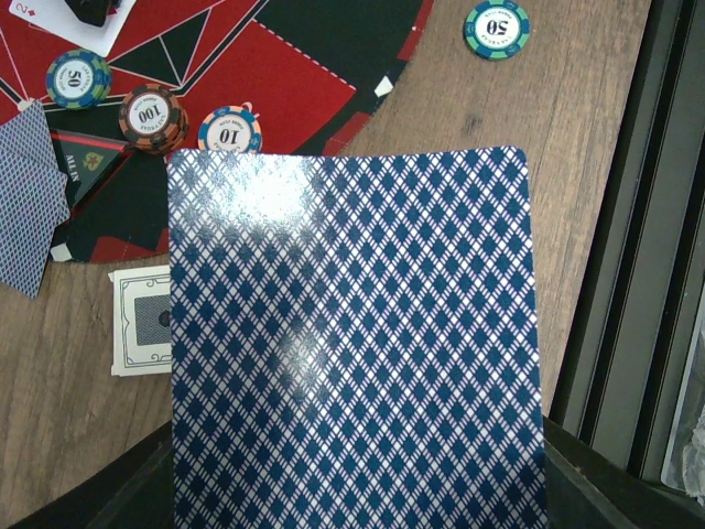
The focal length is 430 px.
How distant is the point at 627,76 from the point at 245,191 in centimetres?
28.8

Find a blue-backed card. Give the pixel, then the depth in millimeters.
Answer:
(353, 332), 71 millimeters

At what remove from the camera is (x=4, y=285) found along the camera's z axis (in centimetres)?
29.0

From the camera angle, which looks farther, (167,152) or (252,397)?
(167,152)

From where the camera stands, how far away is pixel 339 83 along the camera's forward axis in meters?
0.277

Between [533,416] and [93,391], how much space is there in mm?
294

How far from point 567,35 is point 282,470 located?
0.999 ft

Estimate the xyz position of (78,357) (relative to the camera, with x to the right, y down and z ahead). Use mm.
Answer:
(-183, 59, 280)

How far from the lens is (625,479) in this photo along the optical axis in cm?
6.1

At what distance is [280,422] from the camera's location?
0.230 feet

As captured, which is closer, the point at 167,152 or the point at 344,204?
the point at 344,204

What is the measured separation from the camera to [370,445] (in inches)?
2.74

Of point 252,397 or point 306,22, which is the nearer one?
point 252,397

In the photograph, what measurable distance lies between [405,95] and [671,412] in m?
0.246

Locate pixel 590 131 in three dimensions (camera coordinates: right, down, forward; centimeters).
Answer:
(14.4, -8.4, 26.3)

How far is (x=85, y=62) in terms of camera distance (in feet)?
0.930

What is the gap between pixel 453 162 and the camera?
2.91 inches

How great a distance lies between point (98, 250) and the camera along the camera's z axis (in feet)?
0.927
